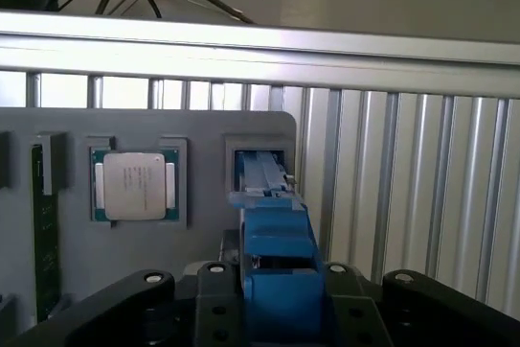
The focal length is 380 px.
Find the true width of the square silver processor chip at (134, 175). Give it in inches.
1.5

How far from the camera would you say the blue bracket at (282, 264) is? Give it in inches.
4.4

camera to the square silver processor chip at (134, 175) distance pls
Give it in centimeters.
23.5

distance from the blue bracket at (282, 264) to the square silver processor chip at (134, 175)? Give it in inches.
5.7

